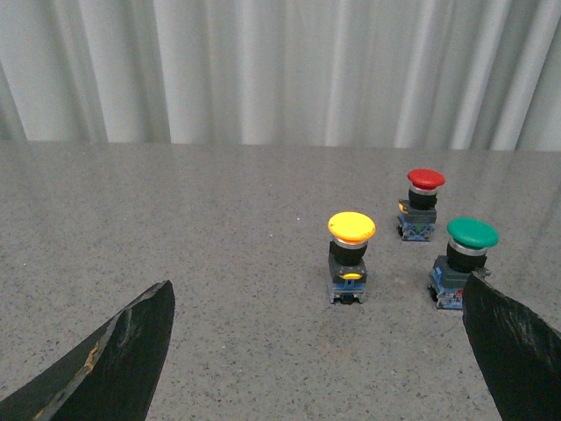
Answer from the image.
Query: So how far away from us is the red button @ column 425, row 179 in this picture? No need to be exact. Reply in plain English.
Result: The red button @ column 425, row 179 lies at roughly 0.36 metres from the camera.
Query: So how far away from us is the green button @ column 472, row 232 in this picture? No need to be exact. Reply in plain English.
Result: The green button @ column 472, row 232 lies at roughly 0.27 metres from the camera.
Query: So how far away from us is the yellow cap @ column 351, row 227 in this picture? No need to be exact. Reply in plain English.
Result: The yellow cap @ column 351, row 227 lies at roughly 0.28 metres from the camera.
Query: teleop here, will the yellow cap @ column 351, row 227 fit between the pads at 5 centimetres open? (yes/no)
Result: yes
